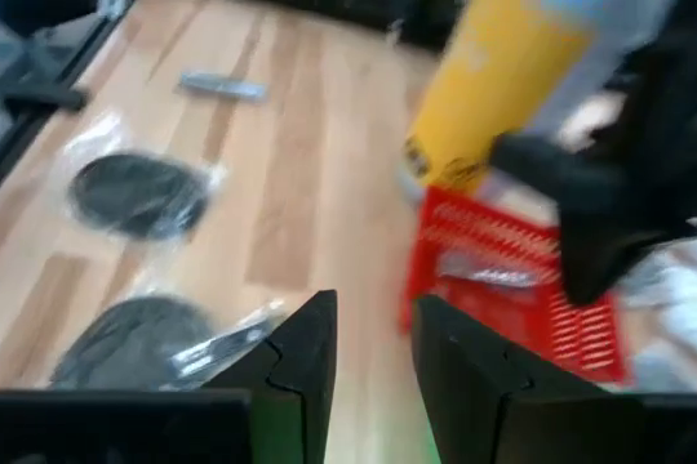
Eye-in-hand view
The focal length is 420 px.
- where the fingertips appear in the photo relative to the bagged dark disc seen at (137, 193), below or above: below
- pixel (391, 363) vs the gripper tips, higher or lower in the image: lower
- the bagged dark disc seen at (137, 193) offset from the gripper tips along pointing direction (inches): 8.4
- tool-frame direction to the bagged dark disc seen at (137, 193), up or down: down
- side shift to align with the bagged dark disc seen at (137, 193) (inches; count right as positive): -6.3
